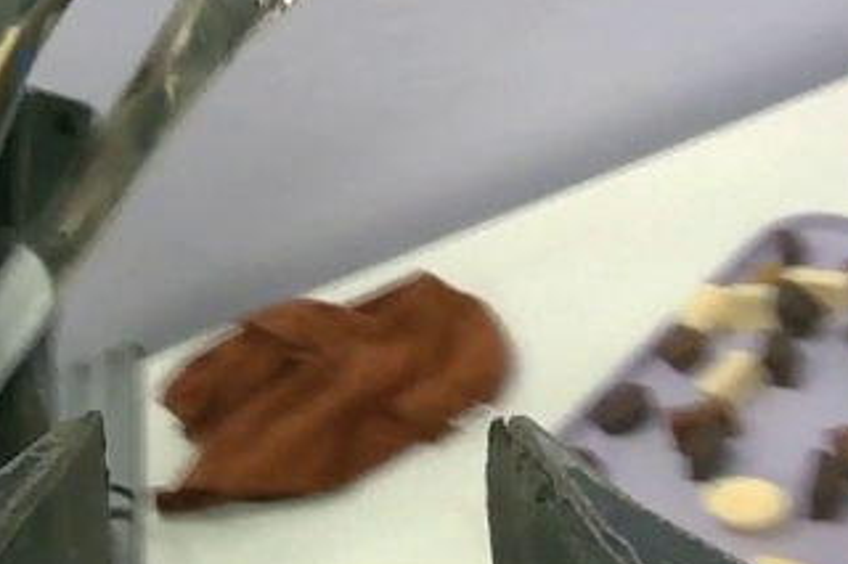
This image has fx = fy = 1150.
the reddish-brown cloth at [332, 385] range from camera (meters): 0.736
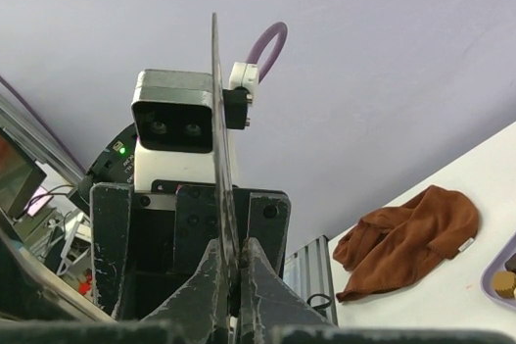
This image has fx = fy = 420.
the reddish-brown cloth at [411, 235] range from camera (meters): 0.649
